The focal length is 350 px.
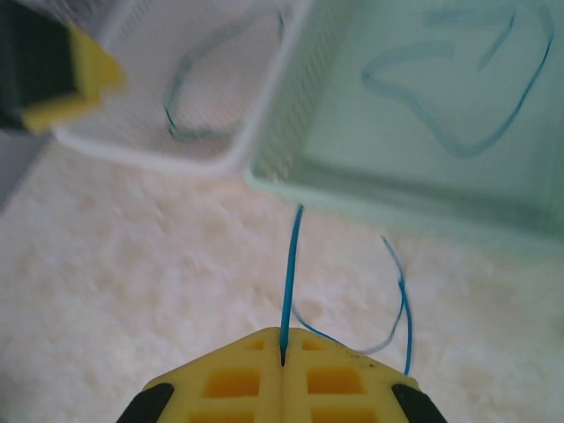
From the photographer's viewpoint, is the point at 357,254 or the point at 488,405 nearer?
the point at 488,405

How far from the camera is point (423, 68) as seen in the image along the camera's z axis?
14.92 inches

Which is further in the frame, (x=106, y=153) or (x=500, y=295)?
(x=106, y=153)

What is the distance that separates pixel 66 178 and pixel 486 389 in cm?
57.8

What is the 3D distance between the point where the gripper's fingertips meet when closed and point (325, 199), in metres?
0.189

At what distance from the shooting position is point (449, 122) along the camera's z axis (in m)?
0.347

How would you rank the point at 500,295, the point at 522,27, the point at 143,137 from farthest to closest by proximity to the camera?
the point at 143,137
the point at 522,27
the point at 500,295

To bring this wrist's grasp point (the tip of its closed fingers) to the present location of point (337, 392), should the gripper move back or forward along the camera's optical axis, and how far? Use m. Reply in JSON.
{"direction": "back", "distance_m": 0.021}

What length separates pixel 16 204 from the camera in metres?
0.539

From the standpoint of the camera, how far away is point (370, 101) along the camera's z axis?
1.266 ft

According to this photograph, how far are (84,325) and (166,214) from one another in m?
0.164

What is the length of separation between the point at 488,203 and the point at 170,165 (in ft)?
0.939

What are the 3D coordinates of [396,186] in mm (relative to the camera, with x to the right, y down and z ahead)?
(113, -29, 342)

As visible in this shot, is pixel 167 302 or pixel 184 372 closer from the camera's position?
pixel 184 372

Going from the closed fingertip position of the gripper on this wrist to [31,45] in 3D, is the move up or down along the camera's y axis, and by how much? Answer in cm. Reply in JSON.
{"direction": "up", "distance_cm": 11.9}

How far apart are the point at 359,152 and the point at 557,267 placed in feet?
0.656

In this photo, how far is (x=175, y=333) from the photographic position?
368 millimetres

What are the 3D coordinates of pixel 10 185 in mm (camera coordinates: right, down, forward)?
(-469, -51, 590)

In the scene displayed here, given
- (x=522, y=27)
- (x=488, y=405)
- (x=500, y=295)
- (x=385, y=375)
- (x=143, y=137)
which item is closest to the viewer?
(x=385, y=375)

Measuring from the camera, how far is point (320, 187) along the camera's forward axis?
370mm

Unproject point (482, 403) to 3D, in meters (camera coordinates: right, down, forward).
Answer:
(0.153, 0.144, 0.262)

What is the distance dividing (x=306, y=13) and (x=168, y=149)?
24.3 centimetres

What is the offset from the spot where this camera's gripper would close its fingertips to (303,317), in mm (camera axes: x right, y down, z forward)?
(20, 62, 237)

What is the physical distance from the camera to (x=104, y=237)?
45.1cm

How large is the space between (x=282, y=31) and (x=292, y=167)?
0.719 ft

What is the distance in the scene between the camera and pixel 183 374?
0.067 m

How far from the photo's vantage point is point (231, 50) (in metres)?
0.488
